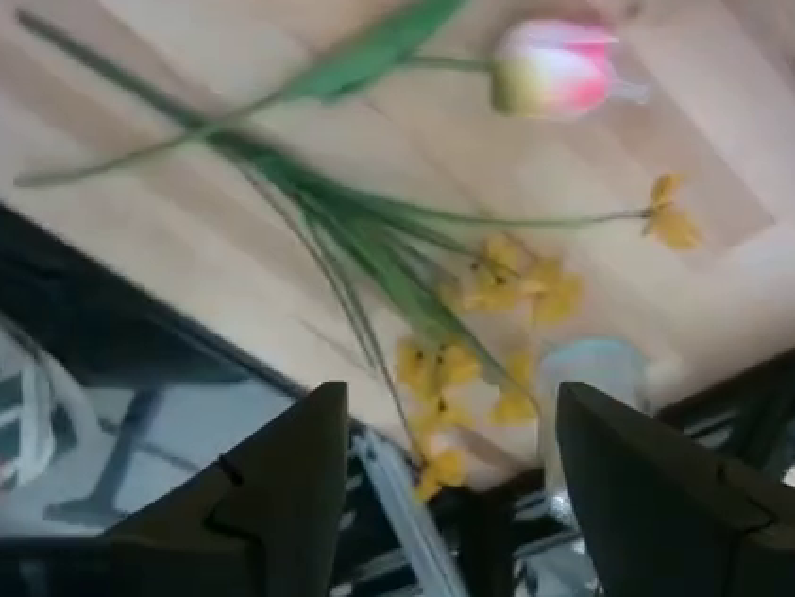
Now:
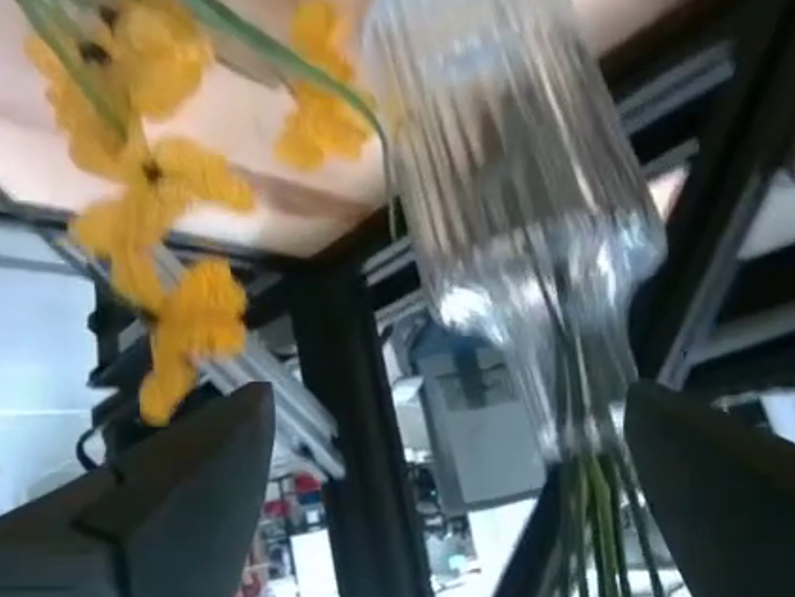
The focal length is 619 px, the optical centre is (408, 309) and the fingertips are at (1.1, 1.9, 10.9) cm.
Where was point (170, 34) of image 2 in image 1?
[463, 357]
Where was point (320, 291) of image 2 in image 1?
[482, 520]
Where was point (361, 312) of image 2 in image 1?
[505, 544]
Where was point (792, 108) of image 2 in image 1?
[765, 445]
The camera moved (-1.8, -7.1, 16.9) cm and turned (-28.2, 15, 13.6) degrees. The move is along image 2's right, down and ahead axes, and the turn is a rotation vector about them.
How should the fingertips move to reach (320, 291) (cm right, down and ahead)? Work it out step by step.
Same point in image 1: (482, 520)
Lens distortion: small
Corrected for the turn = (482, 520) rotated by (28.2, -15, -13.6) degrees = (327, 205)
Shift in y = 205 - 291 = -86 px
Pixels from centre = 205 - 309 = -104 px
Depth = (focal length * move down - pixels from centre * move ahead) / shift = (619 * (-7.1) - (-104) * 16.9) / (-86) = (-4394.9 - (-1757.6)) / (-86) = -2637.3 / (-86) = 30.7 cm
Right of the camera = (x - centre x) * depth / focal length = (320 - 408) * 30.7 / 619 = -4.4 cm
Down from the camera = (y - centre y) * depth / focal length = (291 - 309) * 30.7 / 619 = -0.9 cm
From the fingertips = (right, down, depth) - fingertips = (-4.4, -0.9, 30.7) - (1.1, 1.9, 10.9) = (-5.5, -2.8, 19.8) cm
Is that point where the fingertips would close? no
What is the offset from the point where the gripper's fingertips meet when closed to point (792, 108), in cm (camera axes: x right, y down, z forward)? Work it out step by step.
Same point in image 1: (765, 445)
Lens distortion: small
Corrected for the turn = (765, 445) rotated by (28.2, -15, -13.6) degrees = (567, 72)
Shift in x = 567 - 792 = -225 px
Pixels from centre = 567 - 408 = 159 px
Depth = (focal length * move right - pixels from centre * move ahead) / shift = (619 * (-1.8) - 159 * 16.9) / (-225) = (-1114.2 - 2687.1) / (-225) = -3801.3 / (-225) = 16.9 cm
Right of the camera ~ 10.6 cm
Down from the camera ~ -5.6 cm
From the fingertips = (right, down, depth) - fingertips = (10.6, -5.6, 16.9) - (1.1, 1.9, 10.9) = (9.5, -7.5, 6.0) cm
Is that point where the fingertips would close? no
